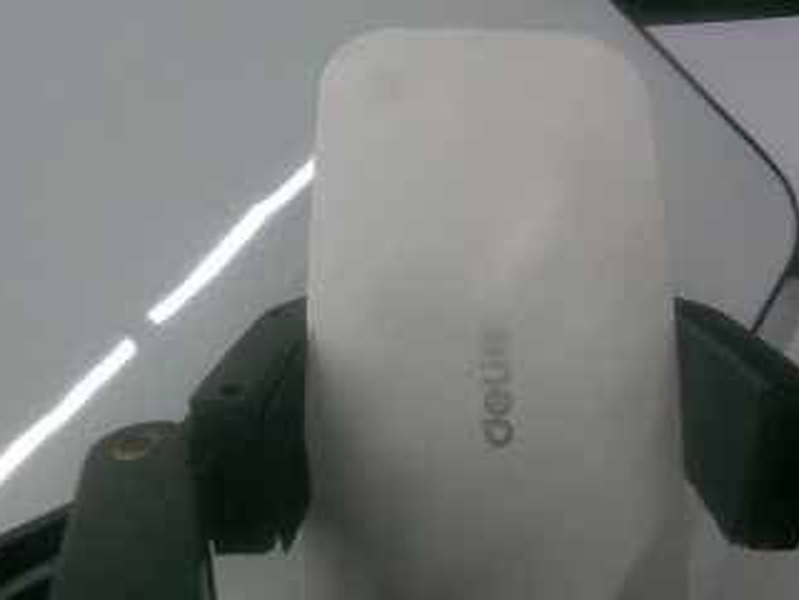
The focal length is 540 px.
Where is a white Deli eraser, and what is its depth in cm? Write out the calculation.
Position in the image: (495, 421)
Edges: (308, 315), (672, 315)
Apparent size = 672 - 308 = 364 px
Real size ~ 5.8 cm
Depth = focal length * real size / apparent size = 540 * 5.8 / 364 = 8.6 cm
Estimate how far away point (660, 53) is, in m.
0.212
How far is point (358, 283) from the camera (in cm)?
8.7
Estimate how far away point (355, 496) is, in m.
0.081
